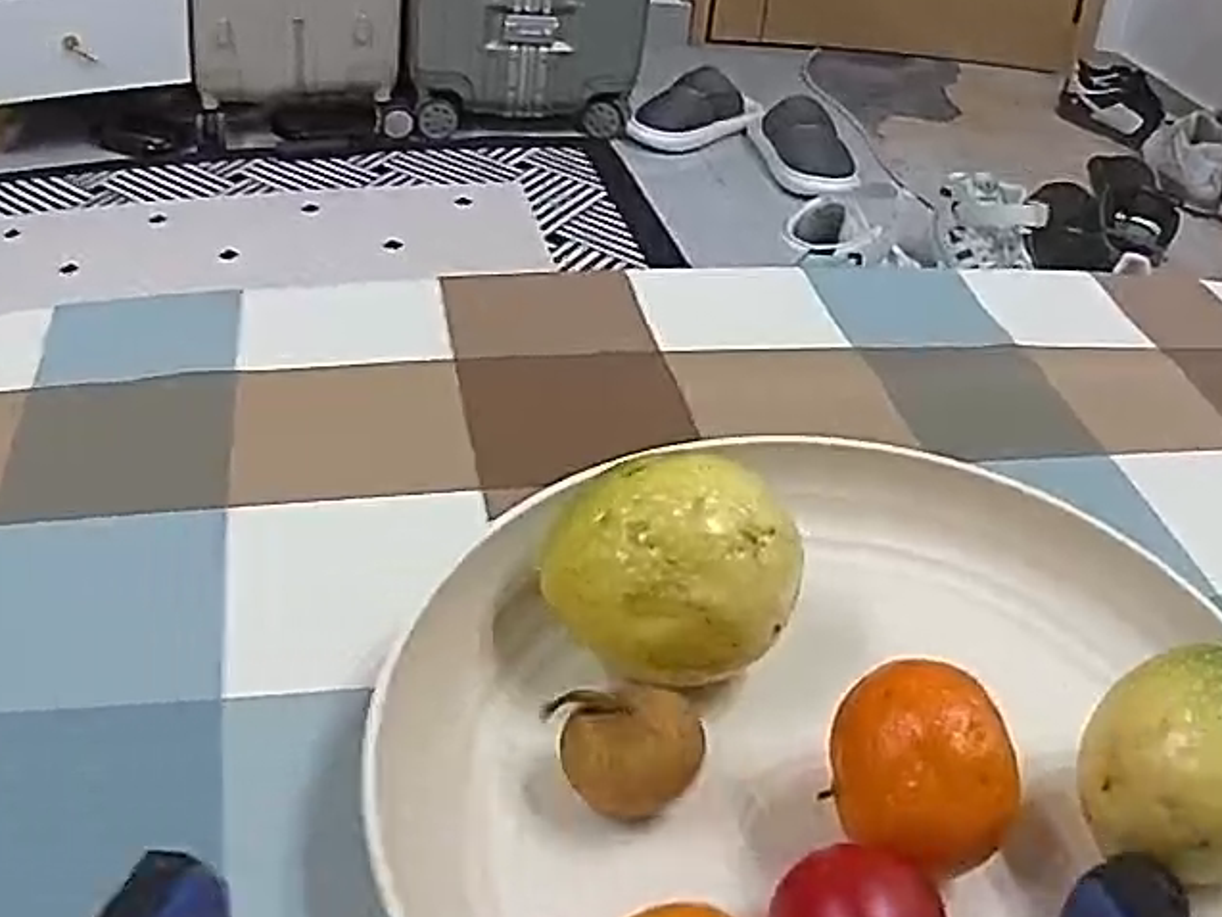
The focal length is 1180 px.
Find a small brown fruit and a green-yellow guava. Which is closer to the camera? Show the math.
Small brown fruit: pixel (632, 749), depth ~ 24.5 cm
Green-yellow guava: pixel (1198, 764), depth ~ 22.2 cm
Comparison: 22.2 < 24.5
Closer to the camera: green-yellow guava
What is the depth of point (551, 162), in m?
1.788
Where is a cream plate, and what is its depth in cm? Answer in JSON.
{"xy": [1063, 572], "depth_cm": 31.3}
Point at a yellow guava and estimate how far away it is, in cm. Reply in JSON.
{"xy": [670, 566], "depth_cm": 25.1}
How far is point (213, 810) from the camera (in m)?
0.245
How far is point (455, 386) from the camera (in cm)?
37.9
